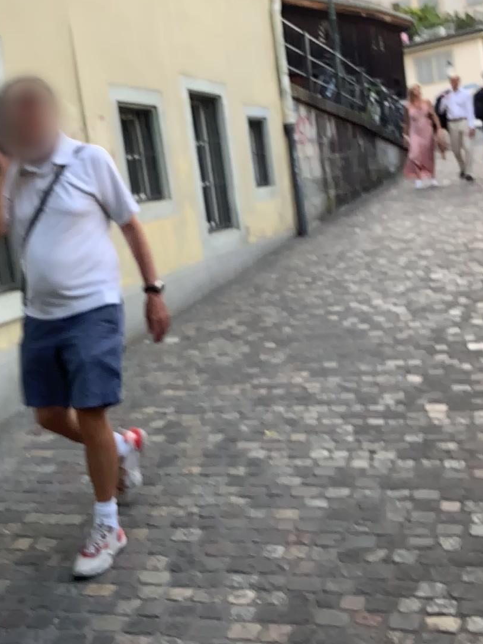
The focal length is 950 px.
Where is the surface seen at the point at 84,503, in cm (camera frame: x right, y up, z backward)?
(-64, -74, -392)

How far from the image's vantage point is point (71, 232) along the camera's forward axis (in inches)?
132

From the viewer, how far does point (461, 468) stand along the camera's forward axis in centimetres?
385

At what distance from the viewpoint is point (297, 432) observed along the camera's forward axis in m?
4.50

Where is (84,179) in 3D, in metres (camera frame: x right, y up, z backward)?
(-0.55, 0.50, -3.30)

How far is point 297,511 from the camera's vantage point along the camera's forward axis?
11.9 feet

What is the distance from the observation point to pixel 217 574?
10.6ft

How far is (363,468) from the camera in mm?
3976

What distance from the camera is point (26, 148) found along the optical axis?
3.33 metres

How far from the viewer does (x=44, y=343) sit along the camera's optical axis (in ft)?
11.1

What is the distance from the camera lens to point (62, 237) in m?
3.35

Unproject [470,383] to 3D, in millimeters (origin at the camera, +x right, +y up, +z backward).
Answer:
(1140, -304, -4851)
